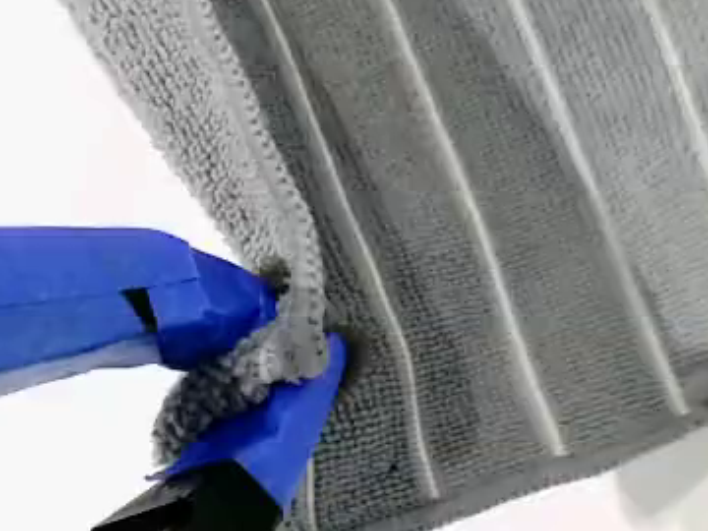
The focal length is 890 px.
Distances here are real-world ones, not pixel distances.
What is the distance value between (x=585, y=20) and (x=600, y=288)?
4.4 cm

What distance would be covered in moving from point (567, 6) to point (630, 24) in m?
0.011

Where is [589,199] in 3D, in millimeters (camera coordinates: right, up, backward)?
(40, 11, -149)

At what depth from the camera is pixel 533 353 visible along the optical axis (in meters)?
0.149

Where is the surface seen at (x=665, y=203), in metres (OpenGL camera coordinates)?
(0.051, 0.010, -0.143)

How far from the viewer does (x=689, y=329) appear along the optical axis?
0.475ft

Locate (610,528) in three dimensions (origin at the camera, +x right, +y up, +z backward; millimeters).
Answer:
(50, -51, -173)

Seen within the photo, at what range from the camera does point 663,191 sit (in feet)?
0.467

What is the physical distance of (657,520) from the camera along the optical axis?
16.5 cm

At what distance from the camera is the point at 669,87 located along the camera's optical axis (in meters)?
0.138

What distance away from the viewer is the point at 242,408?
4.72 inches

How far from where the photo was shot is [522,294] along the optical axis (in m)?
0.149

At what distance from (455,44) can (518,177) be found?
0.99 inches

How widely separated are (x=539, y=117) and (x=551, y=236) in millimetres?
20

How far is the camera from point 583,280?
5.86 inches

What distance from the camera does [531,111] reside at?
0.149 meters
